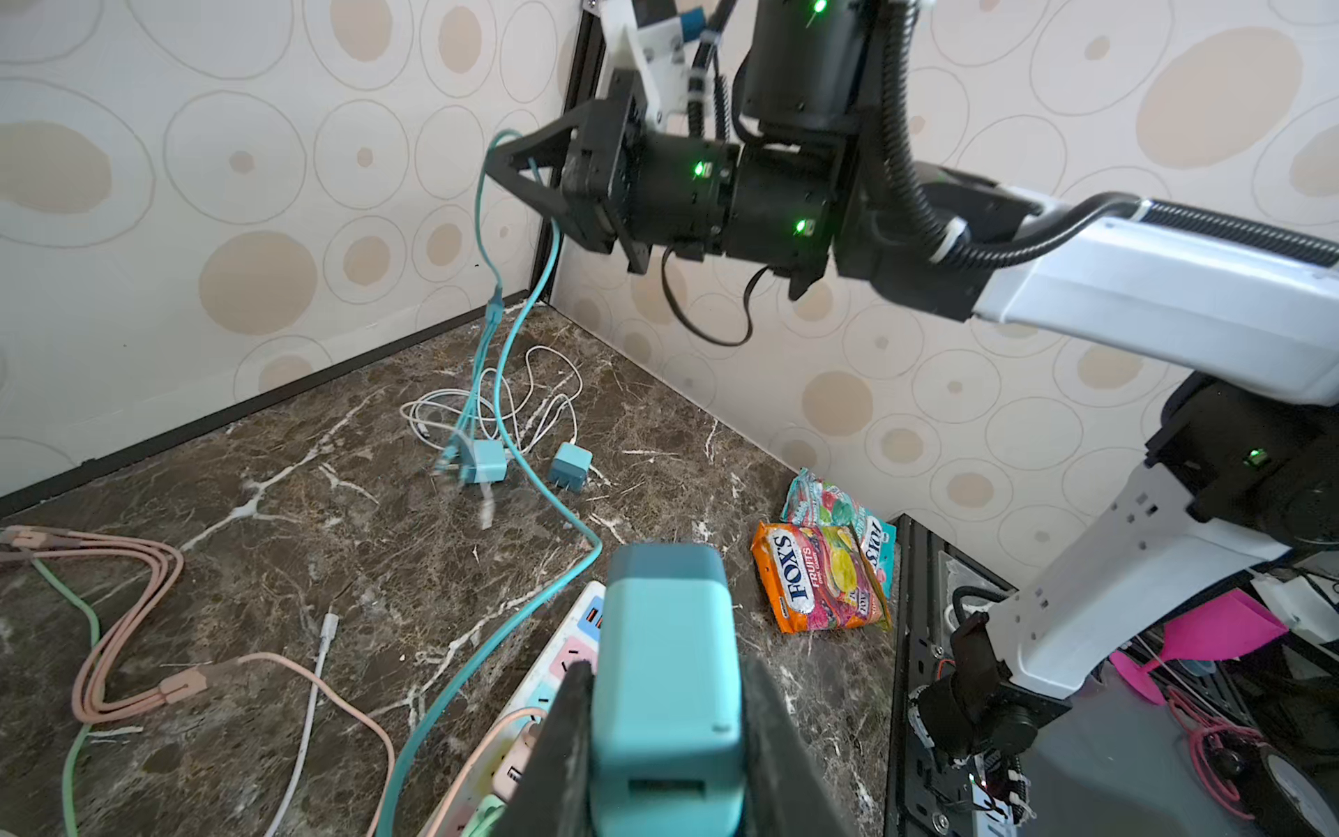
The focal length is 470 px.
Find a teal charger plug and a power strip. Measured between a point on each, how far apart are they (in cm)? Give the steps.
Teal charger plug: pixel (667, 702), depth ~ 7.5 cm
Power strip: pixel (574, 643), depth ~ 39.8 cm
Difference in the image plane ~ 15.6 cm
Depth difference = 39.8 - 7.5 = 32.3 cm
Distance = sqrt(difference in the image plane**2 + depth difference**2) = sqrt(15.6**2 + 32.3**2) = 35.9 cm
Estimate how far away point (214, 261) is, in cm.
42.2
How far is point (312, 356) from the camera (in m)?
0.551
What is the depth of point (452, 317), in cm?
72.4
